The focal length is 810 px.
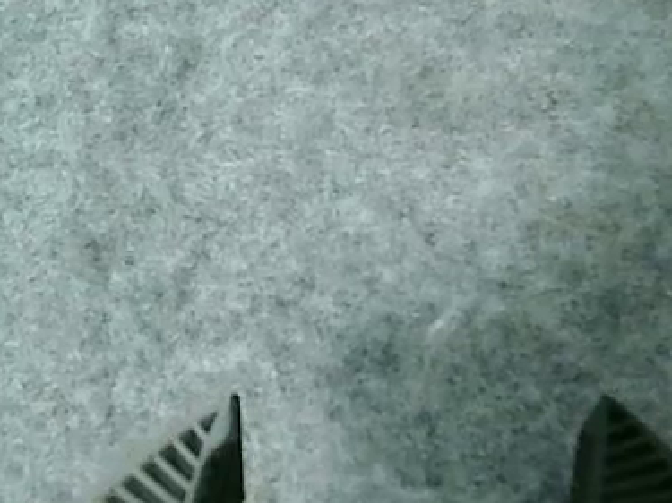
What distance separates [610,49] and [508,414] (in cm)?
7.5

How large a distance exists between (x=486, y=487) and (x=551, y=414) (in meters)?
0.02

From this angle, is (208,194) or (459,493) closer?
(459,493)

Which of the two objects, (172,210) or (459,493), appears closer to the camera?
(459,493)

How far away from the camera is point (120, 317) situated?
17.3cm

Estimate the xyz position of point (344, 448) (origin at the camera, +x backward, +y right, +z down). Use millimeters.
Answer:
(-155, 2, 38)

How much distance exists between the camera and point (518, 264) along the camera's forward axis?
0.16 metres

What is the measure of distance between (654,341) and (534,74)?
0.189 feet

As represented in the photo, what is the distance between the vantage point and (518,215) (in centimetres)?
15.8

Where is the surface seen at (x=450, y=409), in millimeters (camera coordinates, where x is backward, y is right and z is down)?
(-152, 22, 30)

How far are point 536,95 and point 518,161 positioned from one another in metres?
0.01

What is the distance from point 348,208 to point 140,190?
0.156 feet

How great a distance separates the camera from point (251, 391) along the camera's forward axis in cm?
16.2

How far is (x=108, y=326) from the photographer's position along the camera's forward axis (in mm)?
173

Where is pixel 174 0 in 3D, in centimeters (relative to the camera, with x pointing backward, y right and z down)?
(-18.9, -3.7, -5.8)

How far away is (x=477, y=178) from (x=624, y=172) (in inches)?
1.08

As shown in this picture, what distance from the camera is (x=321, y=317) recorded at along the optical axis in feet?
0.53

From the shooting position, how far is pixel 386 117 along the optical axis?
6.68 inches

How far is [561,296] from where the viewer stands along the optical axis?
0.501ft

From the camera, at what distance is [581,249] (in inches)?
6.06
